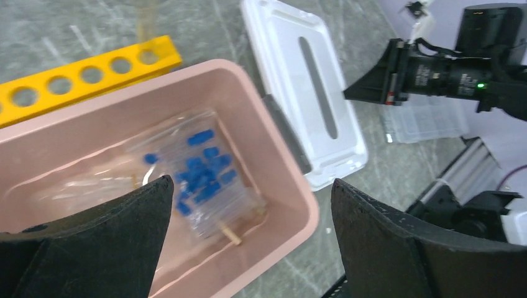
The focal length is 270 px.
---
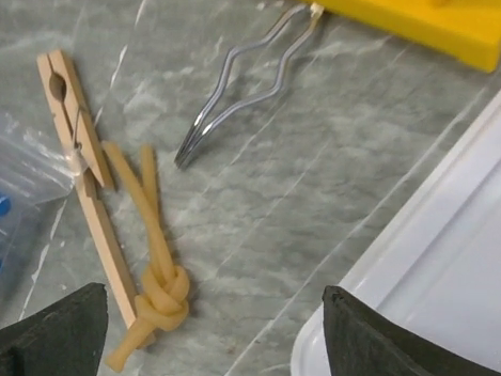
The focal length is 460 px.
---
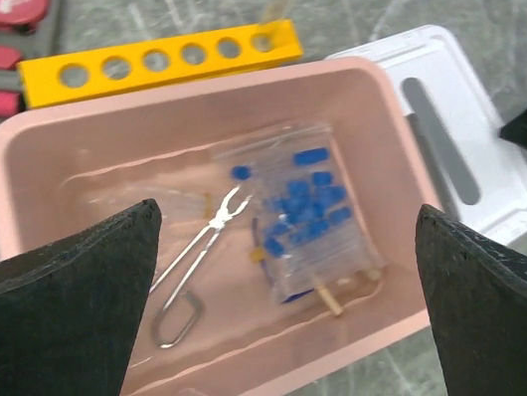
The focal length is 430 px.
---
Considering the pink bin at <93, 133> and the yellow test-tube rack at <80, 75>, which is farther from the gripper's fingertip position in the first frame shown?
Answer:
yellow test-tube rack
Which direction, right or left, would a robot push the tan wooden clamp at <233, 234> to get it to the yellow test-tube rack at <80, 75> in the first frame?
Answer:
left
